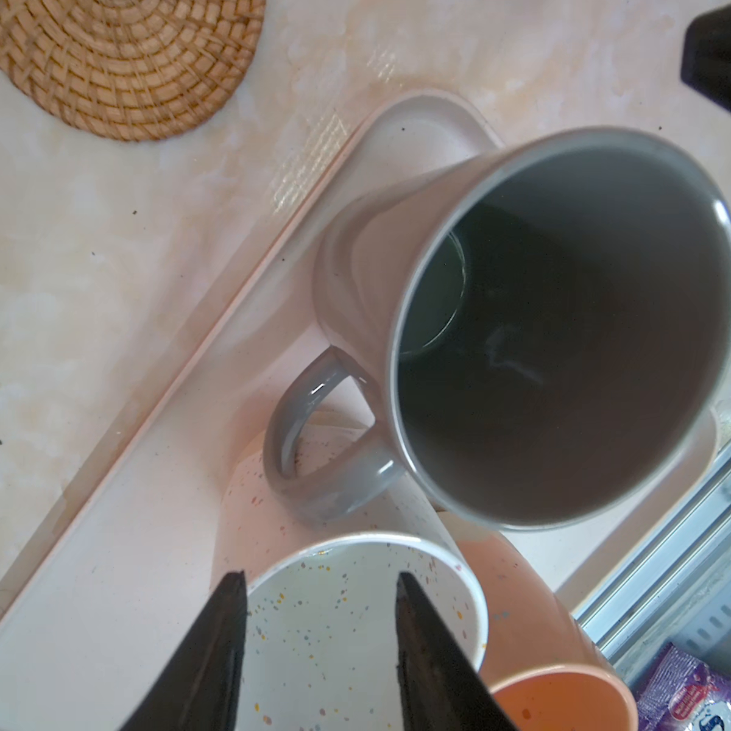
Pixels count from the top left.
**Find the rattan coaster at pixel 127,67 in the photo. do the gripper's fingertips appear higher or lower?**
lower

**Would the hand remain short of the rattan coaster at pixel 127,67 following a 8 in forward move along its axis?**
no

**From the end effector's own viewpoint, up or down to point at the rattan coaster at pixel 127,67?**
up

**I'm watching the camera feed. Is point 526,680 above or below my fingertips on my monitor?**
below

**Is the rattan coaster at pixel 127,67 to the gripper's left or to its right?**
left

